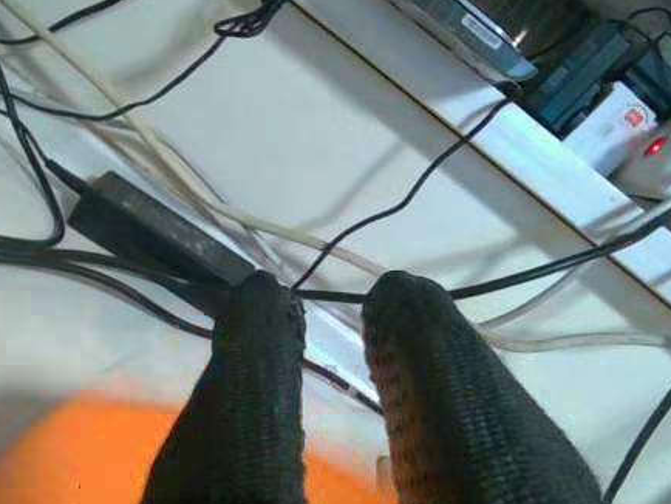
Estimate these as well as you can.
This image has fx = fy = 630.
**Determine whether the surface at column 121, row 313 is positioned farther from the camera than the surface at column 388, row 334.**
yep

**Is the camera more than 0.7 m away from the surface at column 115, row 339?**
nope

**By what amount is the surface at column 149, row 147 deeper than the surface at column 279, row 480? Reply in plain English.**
The depth of the surface at column 149, row 147 exceeds that of the surface at column 279, row 480 by 0.388 m.

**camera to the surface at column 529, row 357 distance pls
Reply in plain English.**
The image puts the surface at column 529, row 357 at a depth of 0.502 m.

